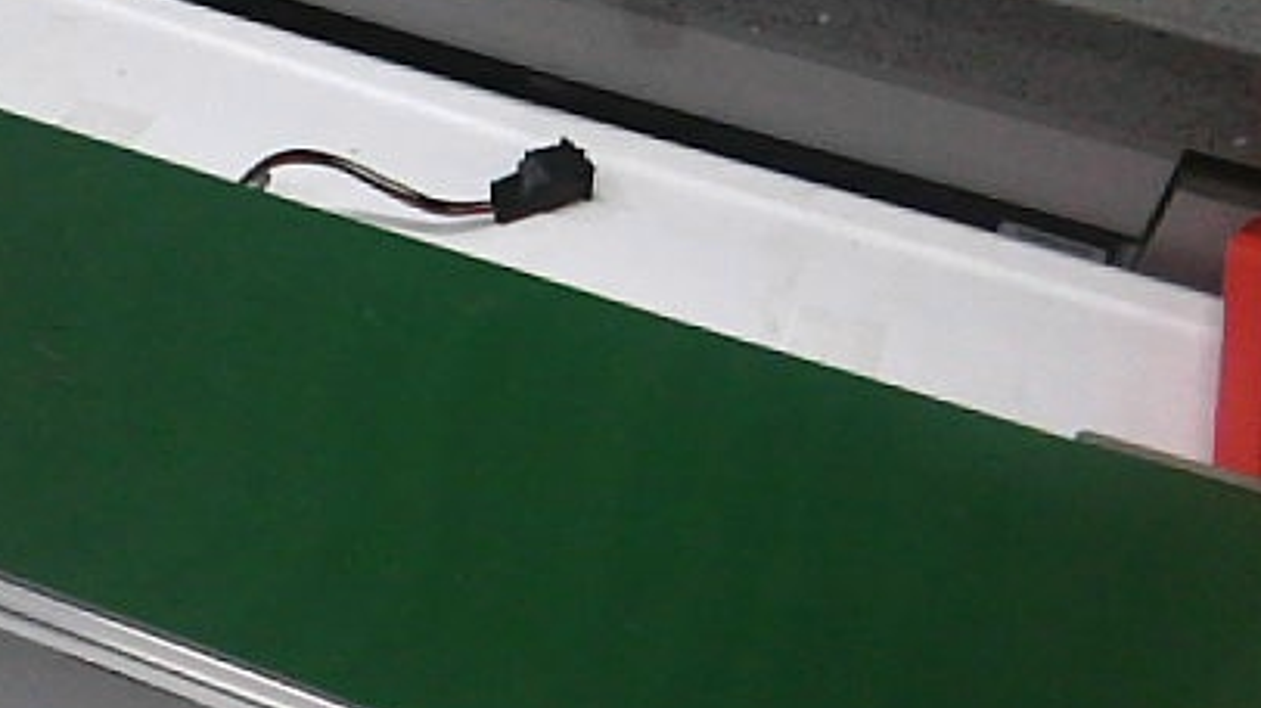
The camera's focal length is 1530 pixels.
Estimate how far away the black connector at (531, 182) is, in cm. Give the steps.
True size ~ 4.0 cm
Edges: (491, 195), (592, 164)
Apparent size = sqrt((592 - 491)**2 + (195 - 164)**2) = 106 px
Depth = focal length * true size / apparent size = 1530 * 4.0 / 106 = 57.7 cm
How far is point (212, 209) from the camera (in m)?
0.432
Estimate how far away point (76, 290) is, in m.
0.408
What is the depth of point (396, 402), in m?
0.388
